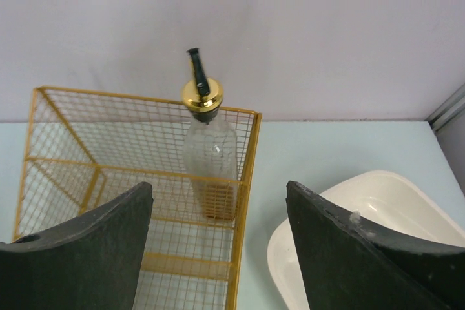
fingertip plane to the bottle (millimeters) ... 103
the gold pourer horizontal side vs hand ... left
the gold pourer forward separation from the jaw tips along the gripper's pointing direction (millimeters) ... 89
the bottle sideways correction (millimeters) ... 8 to the left
